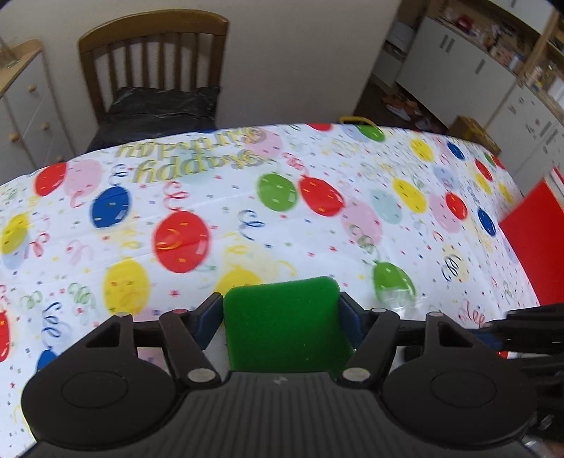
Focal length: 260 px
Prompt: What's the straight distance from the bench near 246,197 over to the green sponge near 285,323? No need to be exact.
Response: 12 cm.

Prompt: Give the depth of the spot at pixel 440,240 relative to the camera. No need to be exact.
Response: 25 cm.

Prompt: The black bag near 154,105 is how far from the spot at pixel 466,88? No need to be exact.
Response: 217 cm.

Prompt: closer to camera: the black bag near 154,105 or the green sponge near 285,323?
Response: The green sponge.

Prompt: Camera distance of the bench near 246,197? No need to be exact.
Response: 22 cm.

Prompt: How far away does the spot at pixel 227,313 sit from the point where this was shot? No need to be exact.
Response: 13 cm.

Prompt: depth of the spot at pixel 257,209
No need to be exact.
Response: 21 cm.

